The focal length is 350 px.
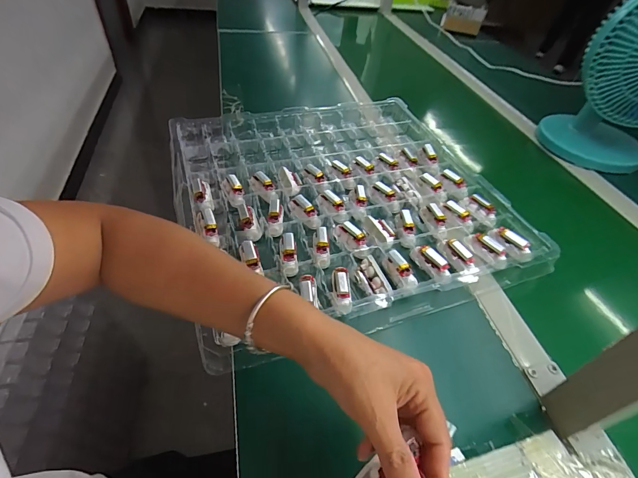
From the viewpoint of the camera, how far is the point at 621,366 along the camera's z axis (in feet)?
0.890

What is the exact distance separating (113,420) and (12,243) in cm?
86.2

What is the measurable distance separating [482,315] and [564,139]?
0.535 metres

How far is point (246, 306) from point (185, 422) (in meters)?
0.882

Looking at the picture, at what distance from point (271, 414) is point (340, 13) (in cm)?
159.6

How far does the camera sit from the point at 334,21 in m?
1.524

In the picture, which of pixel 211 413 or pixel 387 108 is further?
pixel 211 413

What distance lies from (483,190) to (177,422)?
96.3 centimetres

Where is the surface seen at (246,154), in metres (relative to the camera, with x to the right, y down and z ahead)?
(-0.126, -0.147, 0.603)

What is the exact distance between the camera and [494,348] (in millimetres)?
393

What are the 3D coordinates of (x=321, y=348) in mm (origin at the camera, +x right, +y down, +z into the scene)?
(2, 78, 246)

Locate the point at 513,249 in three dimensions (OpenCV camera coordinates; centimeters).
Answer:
(26.5, 1.4, 47.2)

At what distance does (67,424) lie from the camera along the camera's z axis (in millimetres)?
720

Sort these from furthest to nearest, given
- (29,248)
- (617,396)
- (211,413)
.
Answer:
1. (211,413)
2. (617,396)
3. (29,248)

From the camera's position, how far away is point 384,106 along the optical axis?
71.7 centimetres

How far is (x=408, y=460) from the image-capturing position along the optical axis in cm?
21.9

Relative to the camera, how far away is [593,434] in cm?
32.9

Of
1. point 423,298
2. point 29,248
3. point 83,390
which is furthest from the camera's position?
point 83,390

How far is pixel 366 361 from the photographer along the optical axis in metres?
0.241

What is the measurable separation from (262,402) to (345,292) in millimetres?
143

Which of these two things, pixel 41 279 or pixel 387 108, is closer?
pixel 41 279

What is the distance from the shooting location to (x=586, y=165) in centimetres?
67.3

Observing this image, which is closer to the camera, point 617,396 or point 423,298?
point 617,396
